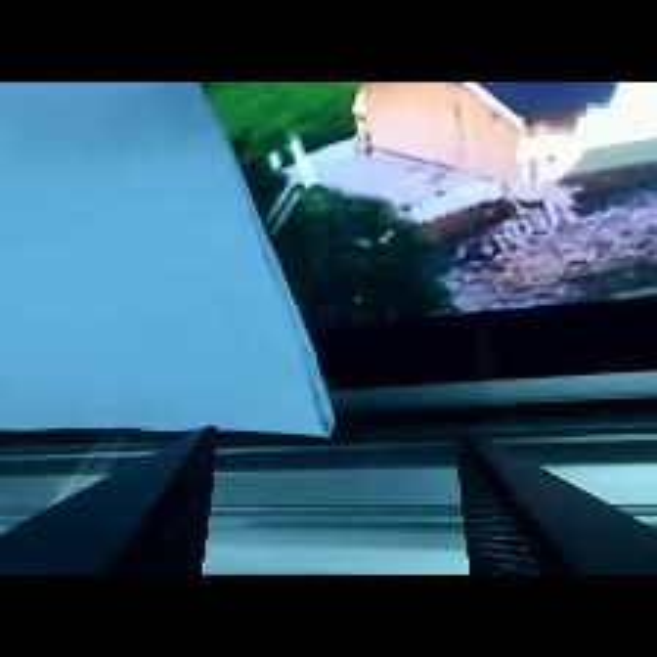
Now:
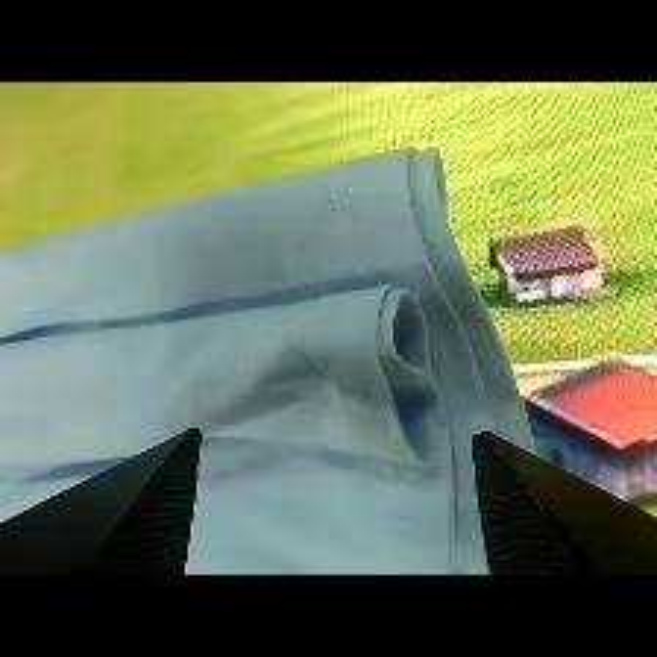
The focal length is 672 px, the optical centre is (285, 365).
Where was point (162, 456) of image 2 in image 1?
on the gripper
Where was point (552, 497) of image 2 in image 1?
on the gripper
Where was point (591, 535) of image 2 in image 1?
on the gripper
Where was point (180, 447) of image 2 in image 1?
on the gripper
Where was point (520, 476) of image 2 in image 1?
on the gripper
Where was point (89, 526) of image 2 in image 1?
on the gripper
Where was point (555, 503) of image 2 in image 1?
on the gripper
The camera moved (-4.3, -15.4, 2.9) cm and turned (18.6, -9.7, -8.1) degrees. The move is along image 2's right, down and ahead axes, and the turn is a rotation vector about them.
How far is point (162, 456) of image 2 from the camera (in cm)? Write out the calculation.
In image 1: it moves with the camera, so can't triangulate
Estimated depth: about 15.2 cm
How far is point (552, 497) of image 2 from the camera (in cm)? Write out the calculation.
In image 1: it moves with the camera, so can't triangulate
Estimated depth: about 13.6 cm
